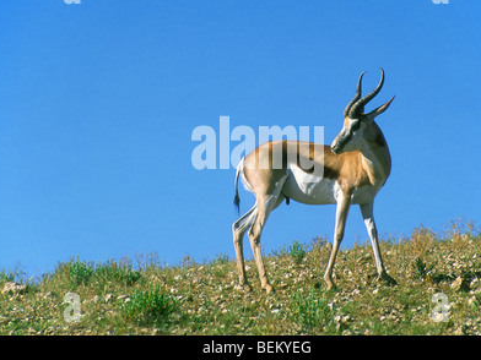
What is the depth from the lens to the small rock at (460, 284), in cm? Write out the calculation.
Edges: (450, 284), (470, 284)
True size across the line of sight: about 39.3 cm
Apparent size = 470 - 450 = 20 px
Focal length: about 600 px
Depth = focal length * true size / apparent size = 600 * 39.3 / 20 = 1179.0 cm
